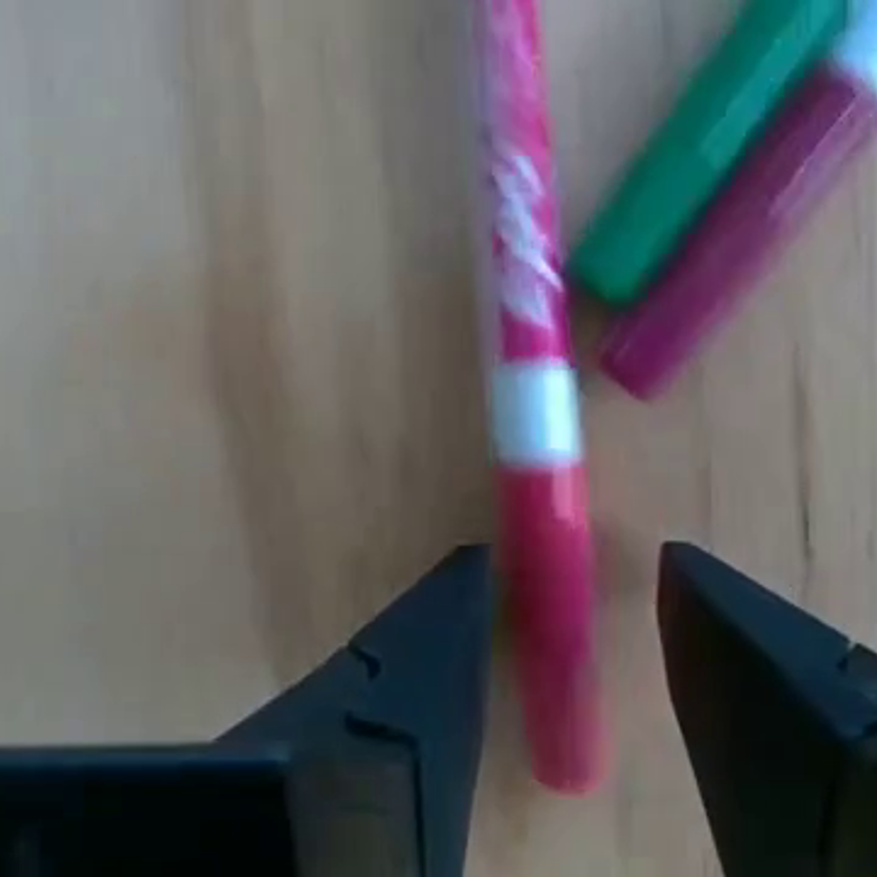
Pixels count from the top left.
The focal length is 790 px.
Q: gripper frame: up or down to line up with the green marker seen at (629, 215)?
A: up
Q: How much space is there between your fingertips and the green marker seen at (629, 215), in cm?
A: 4.8 cm
